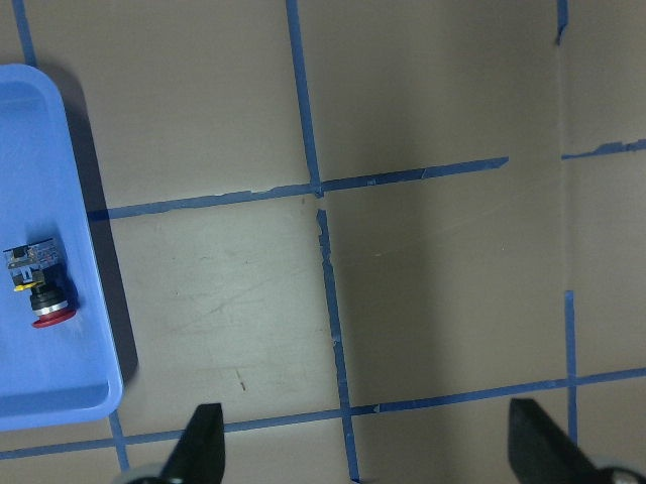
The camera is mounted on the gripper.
How far ahead of the fingertips, in the direction they point, is the blue tray at (59, 370) in mm? Answer in a sentence.
Answer: The gripper's remaining advance to be level with the blue tray at (59, 370) is 301 mm.
The blue tray at (59, 370) on the left side of the tool? Reply YES or NO.
Answer: YES
